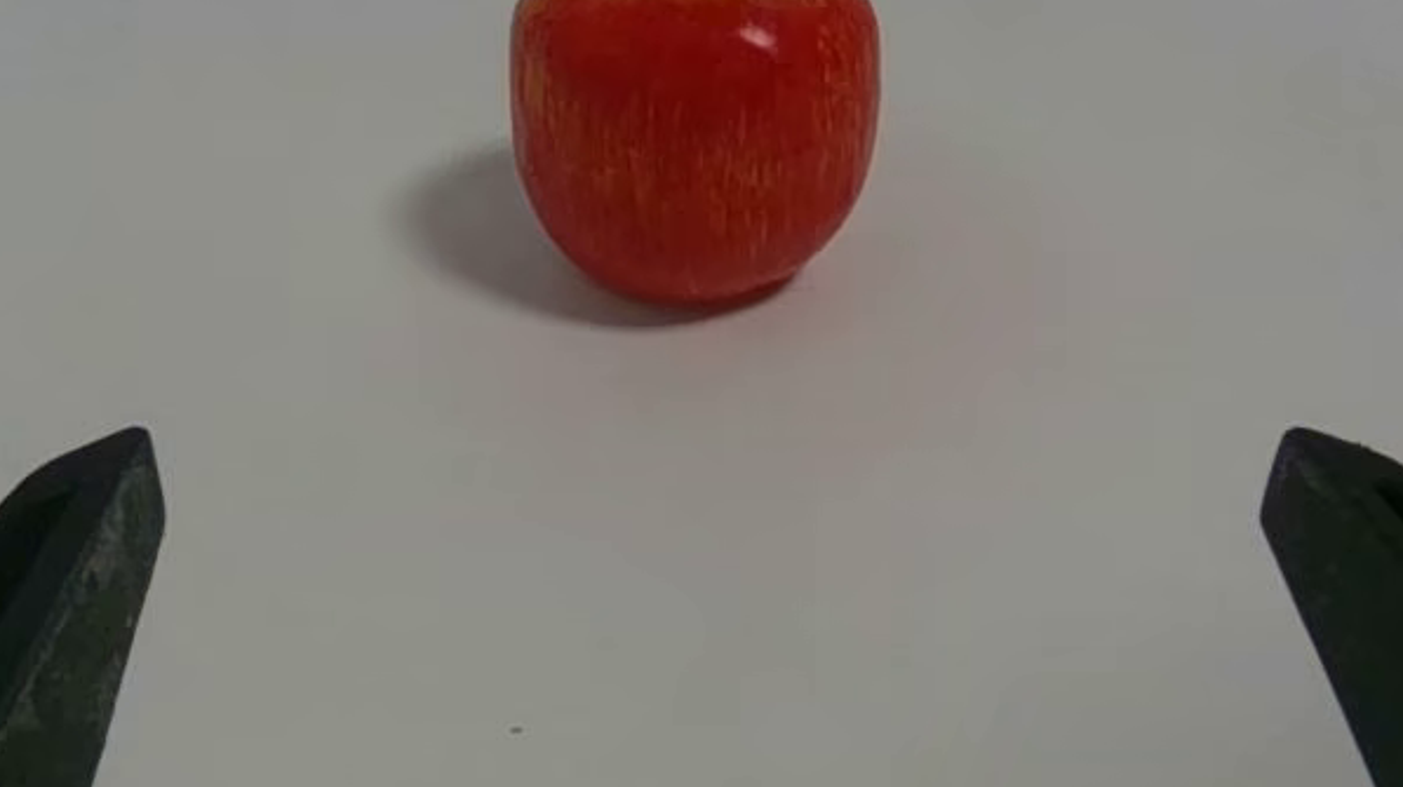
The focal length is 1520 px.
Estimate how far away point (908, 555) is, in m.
0.297
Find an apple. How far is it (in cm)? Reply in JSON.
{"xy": [689, 41], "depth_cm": 31.4}
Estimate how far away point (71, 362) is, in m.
0.354
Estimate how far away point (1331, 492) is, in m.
0.109
